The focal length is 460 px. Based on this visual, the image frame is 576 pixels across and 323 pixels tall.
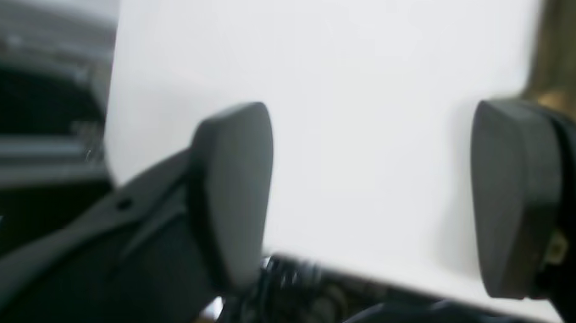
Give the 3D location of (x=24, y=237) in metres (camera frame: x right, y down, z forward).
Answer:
(-0.587, 0.174, 1.200)

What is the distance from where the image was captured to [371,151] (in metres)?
0.225

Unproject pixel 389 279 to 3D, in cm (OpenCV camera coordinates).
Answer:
(5.1, 5.9, 22.5)

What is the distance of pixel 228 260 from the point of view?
96mm

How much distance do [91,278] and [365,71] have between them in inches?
6.95

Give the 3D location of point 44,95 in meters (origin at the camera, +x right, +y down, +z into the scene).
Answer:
(-0.555, -0.156, 1.216)

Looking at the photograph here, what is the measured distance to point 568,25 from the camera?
0.581 ft

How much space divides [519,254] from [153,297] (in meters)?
0.065

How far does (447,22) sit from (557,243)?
153 millimetres

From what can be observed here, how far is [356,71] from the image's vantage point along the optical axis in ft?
0.745

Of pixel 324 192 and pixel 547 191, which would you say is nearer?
pixel 547 191

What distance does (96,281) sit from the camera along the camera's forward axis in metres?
0.073

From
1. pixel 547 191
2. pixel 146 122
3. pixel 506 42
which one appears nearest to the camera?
pixel 547 191

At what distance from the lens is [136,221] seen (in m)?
0.079

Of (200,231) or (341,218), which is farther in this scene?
(341,218)

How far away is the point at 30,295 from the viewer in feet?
0.212

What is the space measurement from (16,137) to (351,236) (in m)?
1.089

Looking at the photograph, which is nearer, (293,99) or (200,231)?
(200,231)

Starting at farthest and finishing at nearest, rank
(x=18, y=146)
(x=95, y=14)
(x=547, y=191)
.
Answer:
(x=18, y=146)
(x=95, y=14)
(x=547, y=191)

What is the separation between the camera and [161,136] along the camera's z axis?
0.286 m

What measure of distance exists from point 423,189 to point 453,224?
2.2cm

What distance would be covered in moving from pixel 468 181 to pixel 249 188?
13.2 cm

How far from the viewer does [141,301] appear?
0.266ft
